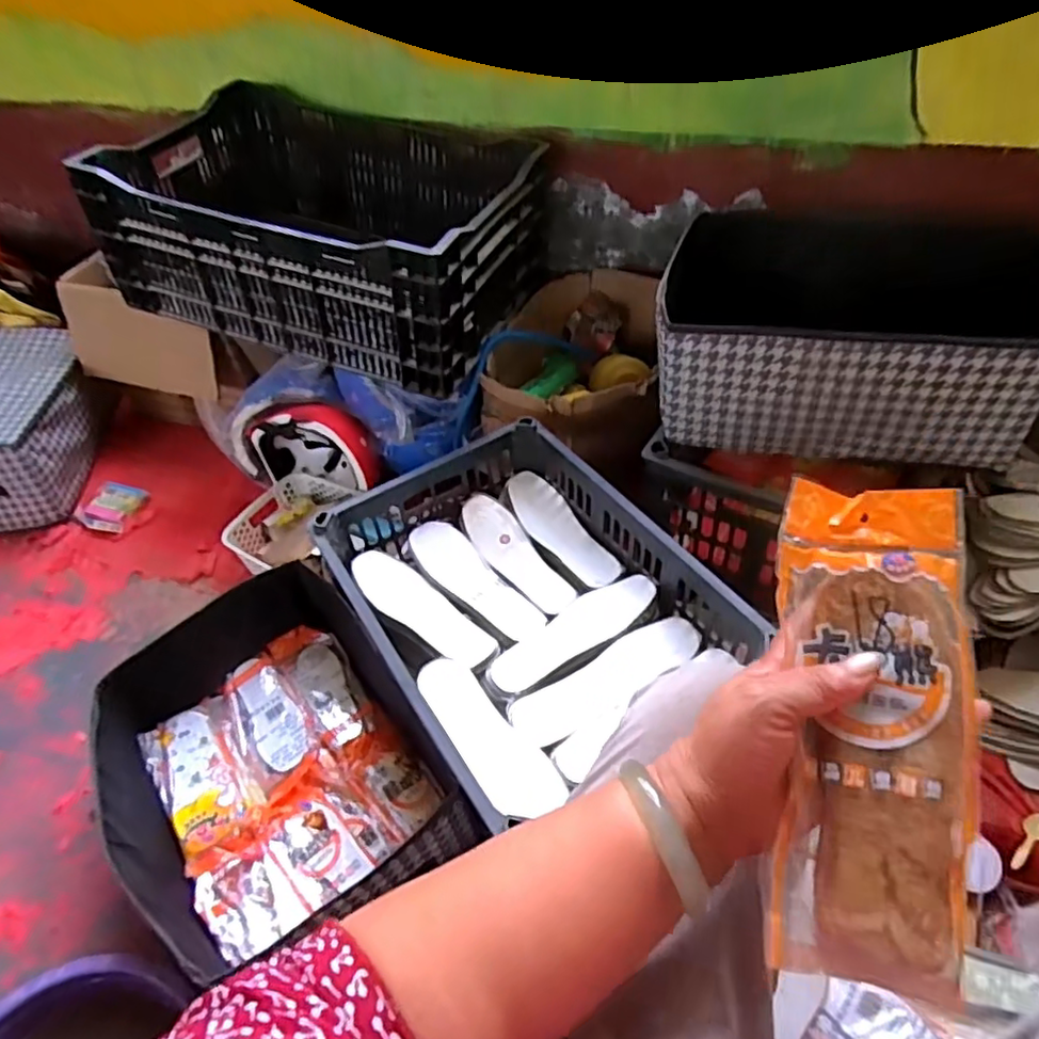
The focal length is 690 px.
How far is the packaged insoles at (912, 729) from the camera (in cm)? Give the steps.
Edge pixels: (882, 491), (872, 983)
Actual span ~ 23.1 cm
Span in the image = sqrt((882 - 872)**2 + (983 - 491)**2) = 492 px
Distance from the camera = focal length * actual span / span in the image = 690 * 23.1 / 492 = 32.4 cm
